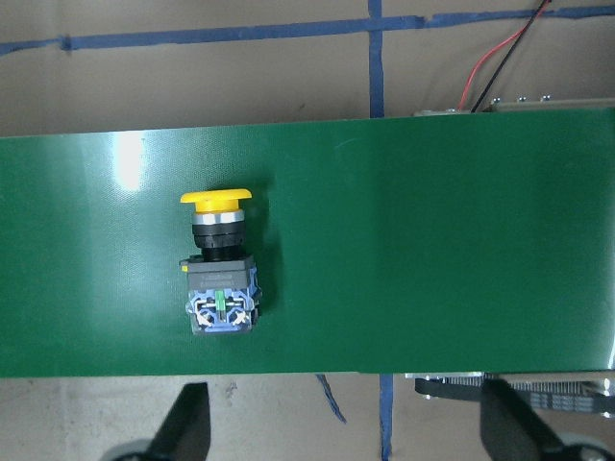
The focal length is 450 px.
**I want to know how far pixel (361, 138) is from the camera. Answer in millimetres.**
I'd say 261 millimetres.

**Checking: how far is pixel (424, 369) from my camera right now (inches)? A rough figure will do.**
Close to 10 inches.

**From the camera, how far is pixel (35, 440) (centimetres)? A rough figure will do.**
Estimated at 35 centimetres.

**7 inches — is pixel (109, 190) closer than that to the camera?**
No.

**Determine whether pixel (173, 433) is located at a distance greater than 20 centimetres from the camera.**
No.

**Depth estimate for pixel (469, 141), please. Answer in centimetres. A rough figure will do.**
Roughly 26 centimetres from the viewpoint.

